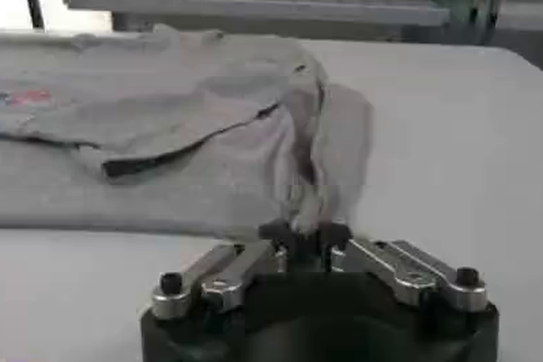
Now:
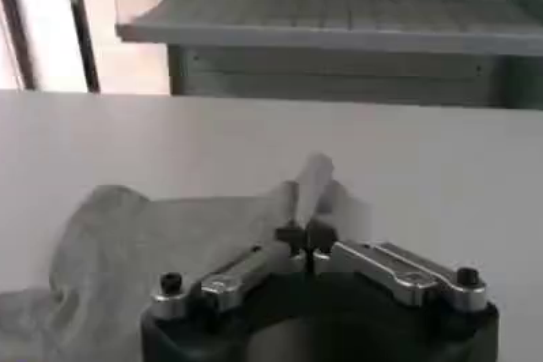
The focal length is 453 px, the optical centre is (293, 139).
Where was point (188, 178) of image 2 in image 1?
[117, 69]
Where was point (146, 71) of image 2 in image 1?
hidden
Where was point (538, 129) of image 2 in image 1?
[355, 50]
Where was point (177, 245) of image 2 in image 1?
[107, 92]
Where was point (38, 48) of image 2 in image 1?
out of view
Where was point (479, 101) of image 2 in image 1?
hidden
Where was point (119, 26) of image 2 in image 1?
out of view
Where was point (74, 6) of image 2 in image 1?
out of view
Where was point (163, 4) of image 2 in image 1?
out of view
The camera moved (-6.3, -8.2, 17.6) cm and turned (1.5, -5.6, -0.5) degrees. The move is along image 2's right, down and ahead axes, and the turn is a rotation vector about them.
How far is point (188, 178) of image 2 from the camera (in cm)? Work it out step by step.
Same point in image 1: (117, 69)
Lens distortion: small
Without the rotation = (117, 69) rotated by (-1.5, 5.6, 0.5) degrees = (167, 82)
Disparity in y = 82 - 178 = -96 px
Pixels from centre = 82 - 139 = -57 px
Depth = (focal length · move down - pixels from centre · move ahead) / disparity = (453 · (-8.2) - (-57) · 17.6) / (-96) = (-3714.6 - (-1003.2)) / (-96) = -2711.4 / (-96) = 28.2 cm
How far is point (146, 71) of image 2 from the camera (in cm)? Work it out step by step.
Same point in image 1: hidden, so can't triangulate
Depth ≈ 157.7 cm
